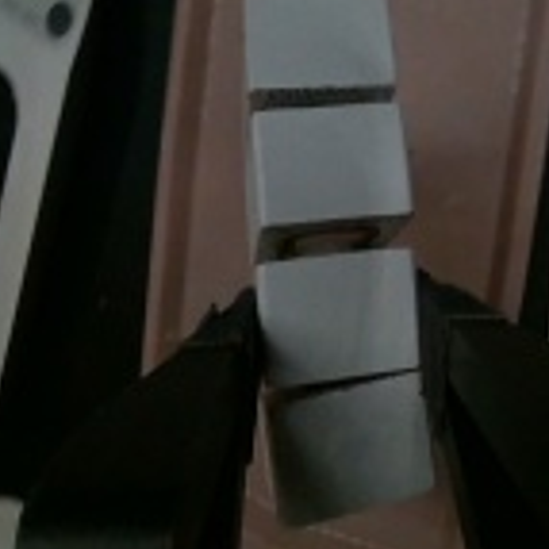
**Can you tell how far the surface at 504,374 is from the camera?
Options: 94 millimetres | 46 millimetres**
94 millimetres

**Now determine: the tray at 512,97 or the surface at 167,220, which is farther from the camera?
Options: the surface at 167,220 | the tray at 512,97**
the surface at 167,220

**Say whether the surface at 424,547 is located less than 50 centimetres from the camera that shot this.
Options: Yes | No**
Yes

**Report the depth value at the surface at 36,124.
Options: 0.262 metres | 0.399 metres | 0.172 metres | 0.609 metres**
0.262 metres

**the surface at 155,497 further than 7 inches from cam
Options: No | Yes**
No

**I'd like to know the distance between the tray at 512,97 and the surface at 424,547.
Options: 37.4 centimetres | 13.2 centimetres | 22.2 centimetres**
13.2 centimetres

